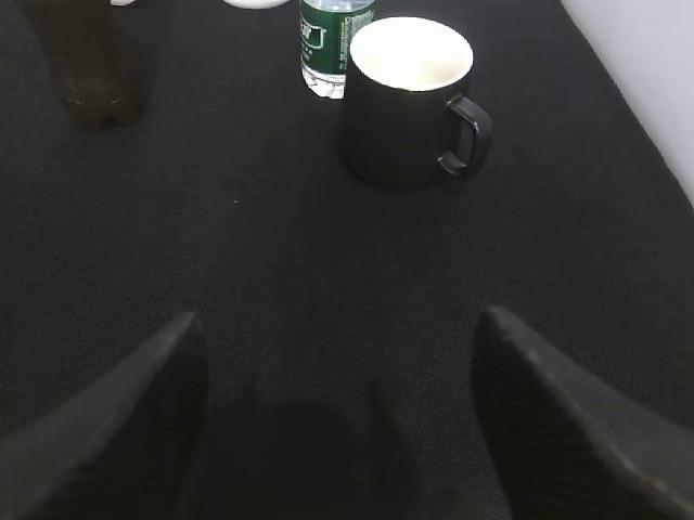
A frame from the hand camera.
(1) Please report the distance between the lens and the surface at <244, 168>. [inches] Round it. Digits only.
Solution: 15
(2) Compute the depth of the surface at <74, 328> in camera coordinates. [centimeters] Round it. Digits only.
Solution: 30
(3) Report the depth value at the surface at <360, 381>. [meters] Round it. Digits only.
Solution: 0.29
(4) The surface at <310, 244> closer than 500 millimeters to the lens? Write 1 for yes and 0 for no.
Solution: 1
